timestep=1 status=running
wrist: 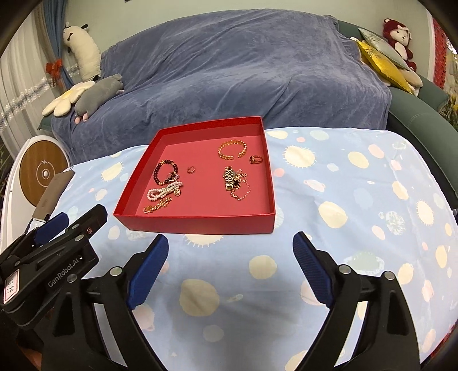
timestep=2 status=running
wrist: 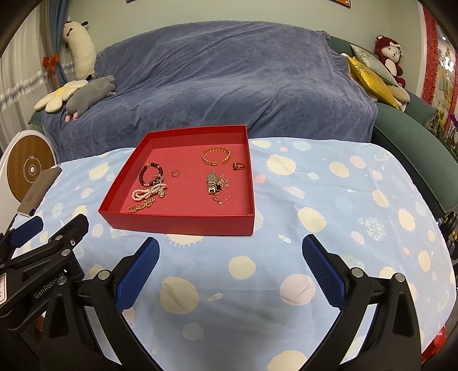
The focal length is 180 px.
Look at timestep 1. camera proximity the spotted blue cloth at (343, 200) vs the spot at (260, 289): The spot at (260, 289)
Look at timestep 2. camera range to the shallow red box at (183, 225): 8.9 in
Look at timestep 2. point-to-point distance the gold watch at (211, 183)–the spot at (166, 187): 3.5 in
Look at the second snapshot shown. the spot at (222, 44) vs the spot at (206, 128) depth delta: 21.1 in
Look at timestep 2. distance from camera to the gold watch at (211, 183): 12.0 in
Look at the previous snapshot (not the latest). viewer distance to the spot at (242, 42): 33.8 in
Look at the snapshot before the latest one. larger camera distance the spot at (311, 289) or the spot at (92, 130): The spot at (92, 130)
